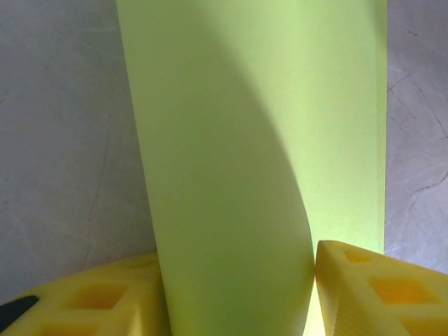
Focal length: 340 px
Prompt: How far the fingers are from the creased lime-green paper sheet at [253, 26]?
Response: Approximately 6 centimeters.

